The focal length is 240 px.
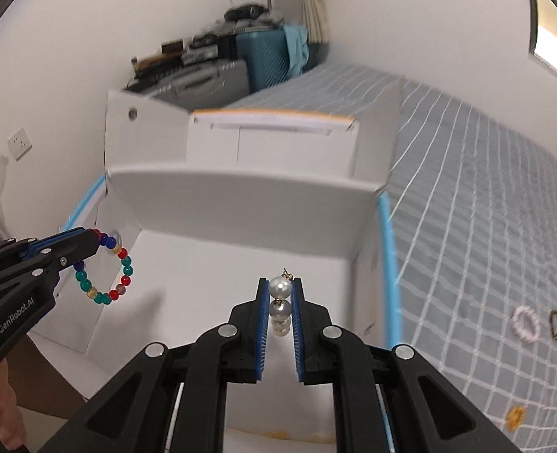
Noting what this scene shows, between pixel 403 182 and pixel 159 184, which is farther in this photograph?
pixel 403 182

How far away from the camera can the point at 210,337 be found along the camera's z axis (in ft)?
0.238

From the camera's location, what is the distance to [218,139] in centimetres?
44.1

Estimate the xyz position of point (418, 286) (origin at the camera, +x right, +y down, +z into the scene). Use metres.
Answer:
(0.180, 0.077, 0.258)

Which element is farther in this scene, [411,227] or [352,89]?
[352,89]

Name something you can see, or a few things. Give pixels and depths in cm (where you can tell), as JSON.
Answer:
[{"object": "pink bracelet", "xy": [526, 323]}, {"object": "box", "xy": [238, 205], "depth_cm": 25.4}, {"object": "pearl bracelet", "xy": [280, 299]}, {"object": "grey checked bedspread", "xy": [467, 209], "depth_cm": 35.9}]

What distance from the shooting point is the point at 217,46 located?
692 millimetres

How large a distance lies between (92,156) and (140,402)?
97.9cm

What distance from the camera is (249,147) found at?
437mm

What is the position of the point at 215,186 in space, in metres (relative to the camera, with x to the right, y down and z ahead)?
(-0.066, -0.042, 0.238)

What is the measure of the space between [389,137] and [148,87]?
0.763 m

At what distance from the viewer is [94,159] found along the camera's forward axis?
2.234ft

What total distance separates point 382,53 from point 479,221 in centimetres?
93.1

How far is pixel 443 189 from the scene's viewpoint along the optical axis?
399mm

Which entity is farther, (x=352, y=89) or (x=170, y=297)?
(x=352, y=89)

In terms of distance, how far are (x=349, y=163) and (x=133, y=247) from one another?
0.401 metres

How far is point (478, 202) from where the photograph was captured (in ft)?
1.226

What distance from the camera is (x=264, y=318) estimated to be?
3.47 inches
